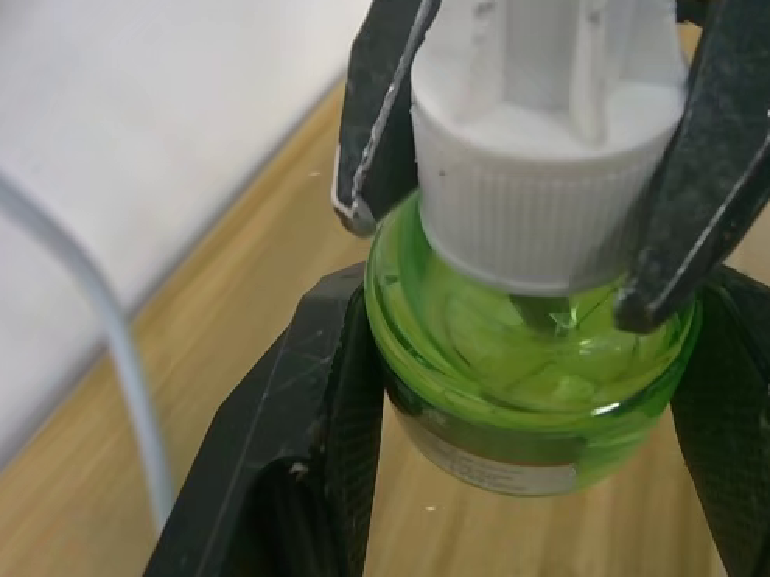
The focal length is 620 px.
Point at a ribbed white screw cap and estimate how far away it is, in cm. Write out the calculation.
Location: (551, 202)
Endpoints: (413, 73), (685, 73)
Size in pixels = 685 - 413 = 272 px
Real size: about 2.4 cm
Depth = focal length * real size / size in pixels = 620 * 2.4 / 272 = 5.5 cm
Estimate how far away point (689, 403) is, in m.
0.079
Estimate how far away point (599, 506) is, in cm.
22.2
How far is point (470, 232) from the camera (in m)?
0.058
